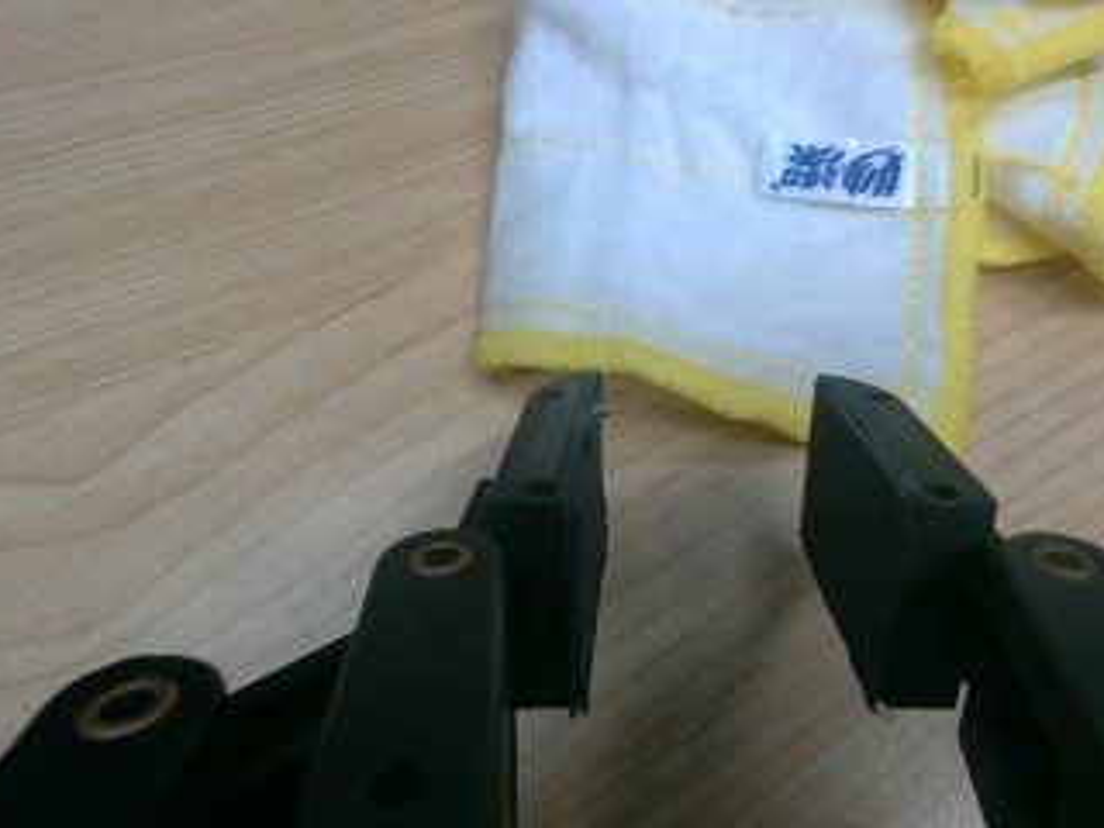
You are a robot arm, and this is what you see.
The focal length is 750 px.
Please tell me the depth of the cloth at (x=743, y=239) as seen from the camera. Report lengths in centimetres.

That's 13.1 cm.

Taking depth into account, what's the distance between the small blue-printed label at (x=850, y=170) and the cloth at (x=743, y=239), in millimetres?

About 25 mm.

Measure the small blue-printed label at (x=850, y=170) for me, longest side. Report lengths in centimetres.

About 2.7 cm.

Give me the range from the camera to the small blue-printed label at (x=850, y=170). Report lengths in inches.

5.3 in or so.

